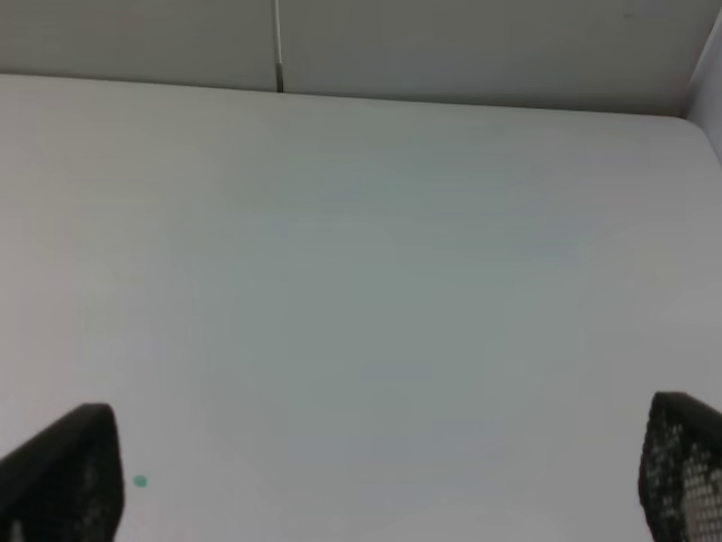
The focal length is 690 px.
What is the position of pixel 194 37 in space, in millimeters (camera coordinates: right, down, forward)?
(-163, -226, 668)

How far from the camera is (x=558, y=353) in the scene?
1.521ft

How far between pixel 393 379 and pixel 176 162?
27.8 centimetres

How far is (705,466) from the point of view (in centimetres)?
9.8

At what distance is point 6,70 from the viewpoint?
699mm

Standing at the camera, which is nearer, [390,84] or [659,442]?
[659,442]

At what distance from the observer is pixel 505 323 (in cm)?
48.0

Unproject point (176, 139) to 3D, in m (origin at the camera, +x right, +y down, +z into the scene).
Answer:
(-0.164, -0.117, 0.605)

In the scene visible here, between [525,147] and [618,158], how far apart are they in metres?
0.083

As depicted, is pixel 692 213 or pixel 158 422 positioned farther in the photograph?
pixel 692 213

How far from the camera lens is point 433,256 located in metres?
0.521

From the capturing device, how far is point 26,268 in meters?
0.489

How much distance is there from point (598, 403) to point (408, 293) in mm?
146

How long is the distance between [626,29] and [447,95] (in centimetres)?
17.7

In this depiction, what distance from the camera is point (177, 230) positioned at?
526 mm

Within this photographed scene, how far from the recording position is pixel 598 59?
0.680 meters

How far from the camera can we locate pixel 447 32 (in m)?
0.661

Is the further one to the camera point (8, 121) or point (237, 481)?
point (8, 121)

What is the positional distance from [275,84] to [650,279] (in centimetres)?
40.6

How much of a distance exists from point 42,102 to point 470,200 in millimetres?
400

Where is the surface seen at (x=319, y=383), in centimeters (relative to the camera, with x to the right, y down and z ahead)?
(-2.8, 7.1, 43.8)

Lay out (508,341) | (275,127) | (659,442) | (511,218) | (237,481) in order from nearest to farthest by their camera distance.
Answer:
1. (659,442)
2. (237,481)
3. (508,341)
4. (511,218)
5. (275,127)

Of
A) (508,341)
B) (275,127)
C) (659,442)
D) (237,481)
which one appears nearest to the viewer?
(659,442)
